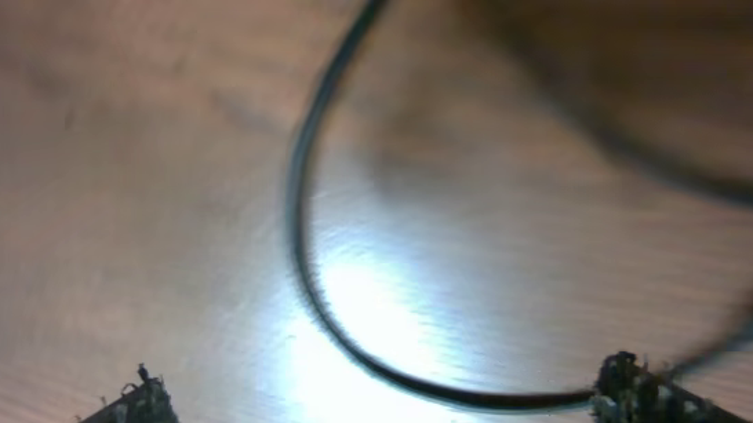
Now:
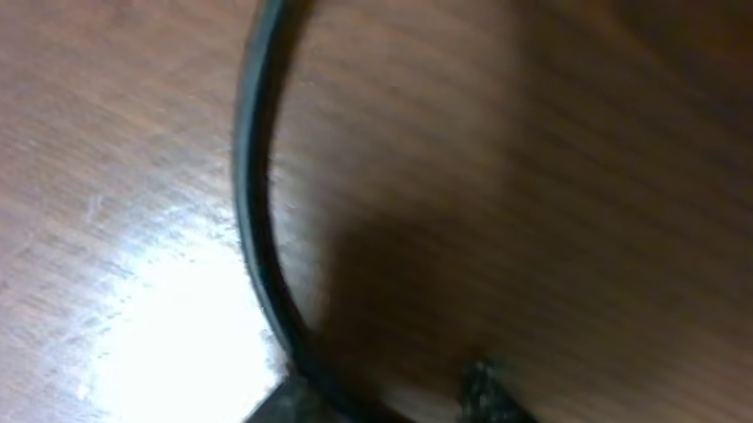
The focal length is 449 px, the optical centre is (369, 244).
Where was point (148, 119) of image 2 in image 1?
[251, 261]
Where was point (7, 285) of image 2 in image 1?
[216, 344]
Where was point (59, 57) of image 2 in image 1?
[212, 245]
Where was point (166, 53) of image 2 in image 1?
[250, 232]
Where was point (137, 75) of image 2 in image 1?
[242, 244]
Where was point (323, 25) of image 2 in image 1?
[309, 203]
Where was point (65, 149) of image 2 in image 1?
[223, 282]
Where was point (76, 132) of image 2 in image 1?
[226, 274]
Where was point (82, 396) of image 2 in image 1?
[258, 388]
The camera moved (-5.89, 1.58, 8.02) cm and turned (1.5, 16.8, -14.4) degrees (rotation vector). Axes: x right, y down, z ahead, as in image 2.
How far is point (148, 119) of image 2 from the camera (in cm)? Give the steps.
Same point in image 1: (251, 261)
Lens distortion: small
Corrected for the turn = (251, 261) rotated by (-1.5, -16.8, 14.4) degrees = (93, 224)
Disparity in y = 224 - 119 = 105 px
Pixels from centre = 224 - 244 = -20 px
Depth = (focal length × move down - pixels from centre × move ahead) / disparity = (449 × 1.58 - (-20) × 8.02) / 105 = (709.42 - (-160.4)) / 105 = 869.82 / 105 = 8.3 cm
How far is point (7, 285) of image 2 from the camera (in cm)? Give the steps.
Same point in image 1: (216, 344)
Lens distortion: small
Corrected for the turn = (216, 344) rotated by (-1.5, -16.8, 14.4) degrees = (20, 308)
Disparity in y = 308 - 285 = 23 px
Pixels from centre = 308 - 244 = 64 px
Depth = (focal length × move down - pixels from centre × move ahead) / disparity = (449 × 1.58 - 64 × 8.02) / 23 = (709.42 - 513.28) / 23 = 196.14 / 23 = 8.5 cm
